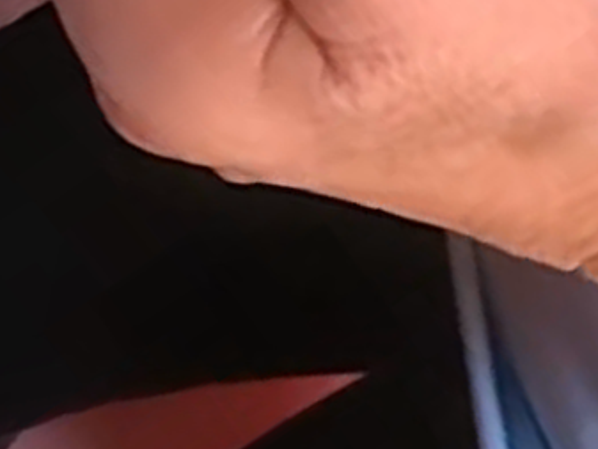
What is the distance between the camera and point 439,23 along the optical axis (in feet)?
0.401

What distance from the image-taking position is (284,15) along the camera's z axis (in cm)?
13.2

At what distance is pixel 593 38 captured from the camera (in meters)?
0.121

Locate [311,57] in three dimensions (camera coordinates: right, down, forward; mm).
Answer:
(1, -15, 130)

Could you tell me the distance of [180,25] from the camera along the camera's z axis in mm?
135

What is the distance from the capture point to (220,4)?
0.133 meters

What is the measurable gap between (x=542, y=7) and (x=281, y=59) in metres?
0.025

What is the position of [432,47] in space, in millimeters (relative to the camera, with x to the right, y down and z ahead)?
(12, -16, 124)

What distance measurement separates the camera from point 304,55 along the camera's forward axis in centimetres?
13.0

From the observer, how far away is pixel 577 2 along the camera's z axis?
4.71 inches

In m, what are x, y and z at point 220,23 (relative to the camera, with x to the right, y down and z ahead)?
(-0.007, -0.019, 0.134)

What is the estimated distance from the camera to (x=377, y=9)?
12.2 centimetres

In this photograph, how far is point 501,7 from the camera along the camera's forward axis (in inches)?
4.75
